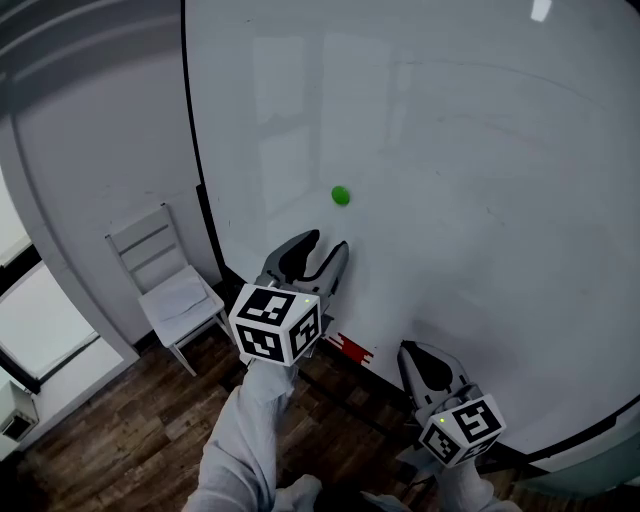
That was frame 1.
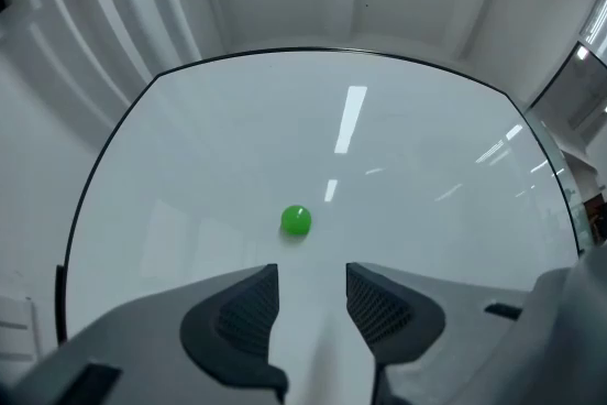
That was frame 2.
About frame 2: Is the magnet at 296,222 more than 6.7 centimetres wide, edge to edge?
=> Nope.
